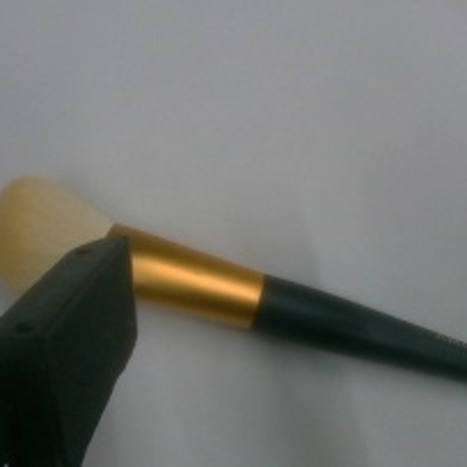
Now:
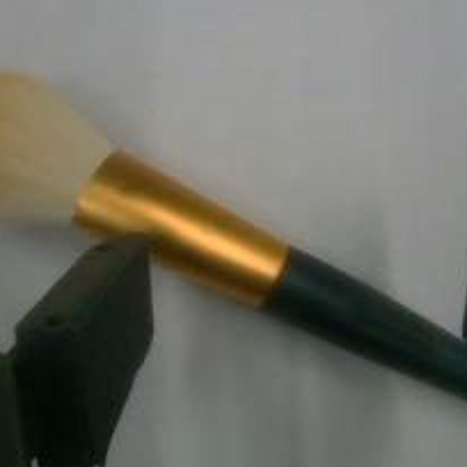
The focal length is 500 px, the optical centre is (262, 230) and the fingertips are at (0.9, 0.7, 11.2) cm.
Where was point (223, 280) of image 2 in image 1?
[214, 310]
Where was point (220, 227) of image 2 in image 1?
[208, 269]
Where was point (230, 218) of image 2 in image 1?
[214, 261]
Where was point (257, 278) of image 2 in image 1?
[243, 304]
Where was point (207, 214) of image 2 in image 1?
[196, 260]
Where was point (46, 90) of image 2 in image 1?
[56, 186]
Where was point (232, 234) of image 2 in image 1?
[218, 272]
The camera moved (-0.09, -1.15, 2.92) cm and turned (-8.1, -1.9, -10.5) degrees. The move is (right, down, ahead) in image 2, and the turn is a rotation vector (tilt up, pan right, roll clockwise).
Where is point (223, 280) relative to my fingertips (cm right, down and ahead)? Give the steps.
Same point in image 1: (214, 310)
Lens distortion: small
Without the rotation = (214, 310) rotated by (8.1, 1.9, 10.5) degrees = (224, 231)
Disparity in y = 231 - 280 = -49 px
Pixels from centre = 231 - 230 = 1 px
Depth = (focal length · move down - pixels from centre · move ahead) / disparity = (500 · (-1.15) - 1 · 2.92) / (-49) = (-575 - 2.92) / (-49) = -577.92 / (-49) = 11.8 cm
Right of the camera = (x - centre x) · depth / focal length = (223 - 262) · 11.8 / 500 = -0.9 cm
Down from the camera = (y - centre y) · depth / focal length = (280 - 230) · 11.8 / 500 = 1.2 cm
From the fingertips = (right, down, depth) - fingertips = (-0.9, 1.2, 11.8) - (0.9, 0.7, 11.2) = (-1.8, 0.5, 0.6) cm
Between the fingers? yes
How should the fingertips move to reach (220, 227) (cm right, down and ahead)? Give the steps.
Same point in image 1: (208, 269)
Lens distortion: small
Without the rotation = (208, 269) rotated by (8.1, 1.9, 10.5) degrees = (225, 190)
Disparity in y = 190 - 227 = -37 px
Pixels from centre = 190 - 230 = -40 px
Depth = (focal length · move down - pixels from centre · move ahead) / disparity = (500 · (-1.15) - (-40) · 2.92) / (-37) = (-575 - (-116.8)) / (-37) = -458.2 / (-37) = 12.4 cm
Right of the camera = (x - centre x) · depth / focal length = (220 - 262) · 12.4 / 500 = -1.0 cm
Down from the camera = (y - centre y) · depth / focal length = (227 - 230) · 12.4 / 500 = -0.1 cm
From the fingertips = (right, down, depth) - fingertips = (-1.0, -0.1, 12.4) - (0.9, 0.7, 11.2) = (-1.9, -0.8, 1.2) cm
Between the fingers? maybe
